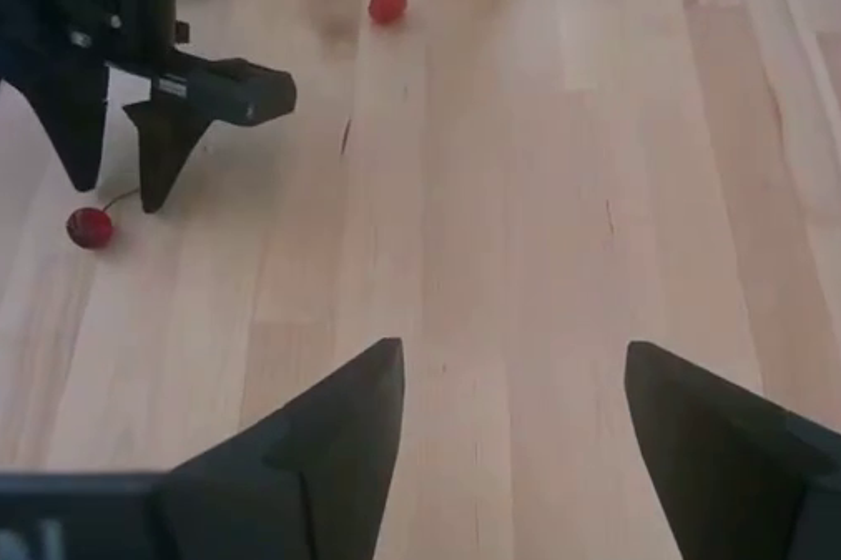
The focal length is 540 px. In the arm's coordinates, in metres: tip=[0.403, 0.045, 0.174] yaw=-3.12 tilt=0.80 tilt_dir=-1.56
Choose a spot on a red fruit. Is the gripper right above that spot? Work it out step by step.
Red fruit: pixel (92, 228)
Going straight down, the gripper lands at: (487, 472)
Offset right in the image ≈ -0.223 m
Offset up in the image ≈ 0.128 m
Image right, in the arm's axes = (cos(yaw), sin(yaw)) = (cos(-3.12), sin(-3.12)) = (-1.000, -0.022)
Image up, in the arm's axes = (-sin(yaw), cos(yaw)) = (0.022, -1.000)
Move = offset right × image right + offset up × image up = -0.223 × (-1.000, -0.022) + 0.128 × (0.022, -1.000) = (0.226, -0.123) m
Target = tip + move = (0.403, 0.045) + (0.226, -0.123) = (0.629, -0.078) m
Length of the move = √(0.226² + (-0.123)²) = 0.257 m
Lined up (within 0.02 m)? 0.257 ≥ 0.02, so no
